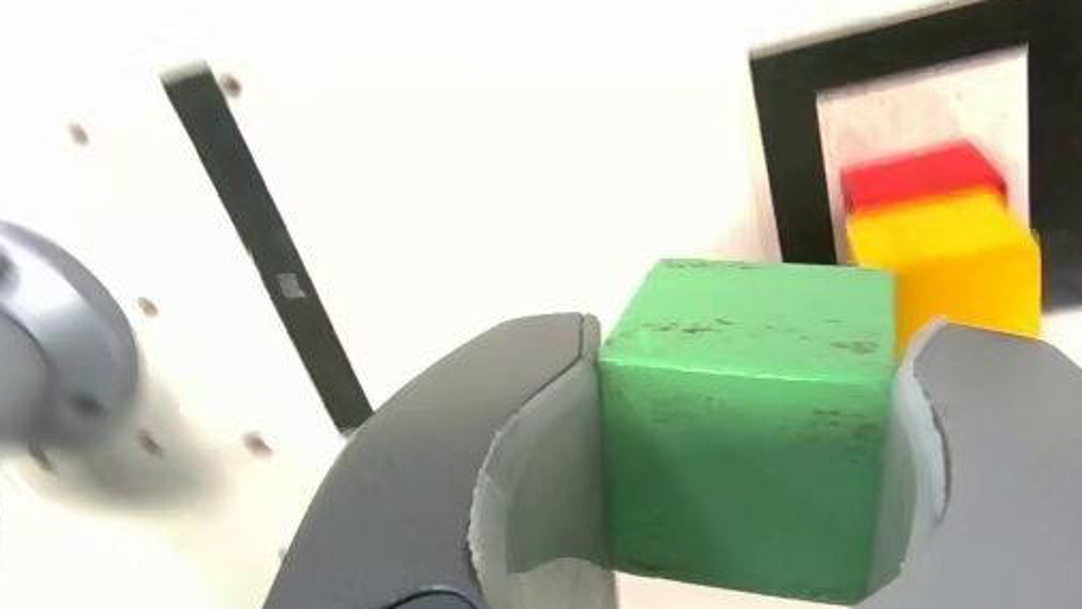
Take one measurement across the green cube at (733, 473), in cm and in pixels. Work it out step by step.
Physical size ≈ 5.0 cm
Edge pixels: (720, 586), (759, 266)
Size in pixels = √((759 - 720)² + (586 - 266)²) = 322 px
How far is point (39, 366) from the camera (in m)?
0.321
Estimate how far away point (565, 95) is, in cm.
26.7
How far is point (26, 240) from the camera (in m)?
0.310
